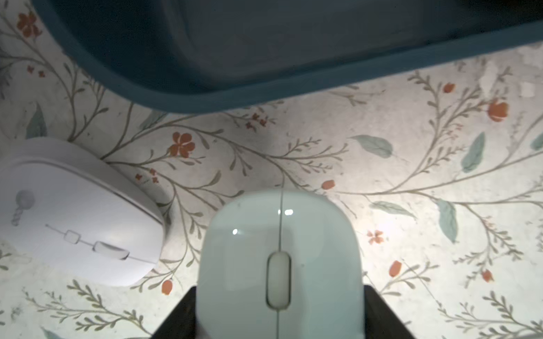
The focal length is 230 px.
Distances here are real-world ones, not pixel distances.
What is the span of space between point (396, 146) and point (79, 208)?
0.177 m

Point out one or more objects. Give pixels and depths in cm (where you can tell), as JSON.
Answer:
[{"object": "pale mouse", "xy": [279, 245]}, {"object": "mat", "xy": [415, 173], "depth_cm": 14.1}]

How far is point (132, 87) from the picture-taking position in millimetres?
75

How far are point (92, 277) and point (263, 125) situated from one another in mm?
129

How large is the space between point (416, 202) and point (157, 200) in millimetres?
163

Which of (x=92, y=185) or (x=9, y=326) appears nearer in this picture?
(x=92, y=185)

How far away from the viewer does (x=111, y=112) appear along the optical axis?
142 millimetres

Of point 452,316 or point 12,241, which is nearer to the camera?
point 12,241

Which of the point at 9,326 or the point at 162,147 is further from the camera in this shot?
the point at 9,326

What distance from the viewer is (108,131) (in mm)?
144

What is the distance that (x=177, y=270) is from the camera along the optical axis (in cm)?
16.0

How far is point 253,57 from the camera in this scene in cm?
13.0

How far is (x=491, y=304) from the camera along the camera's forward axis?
0.156 m

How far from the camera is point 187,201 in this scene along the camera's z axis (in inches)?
5.91

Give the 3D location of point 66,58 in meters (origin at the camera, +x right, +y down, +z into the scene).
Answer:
(-0.118, -0.060, 0.137)

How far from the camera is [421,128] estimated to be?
0.136 metres

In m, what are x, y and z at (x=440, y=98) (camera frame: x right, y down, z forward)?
(0.098, -0.039, 0.133)
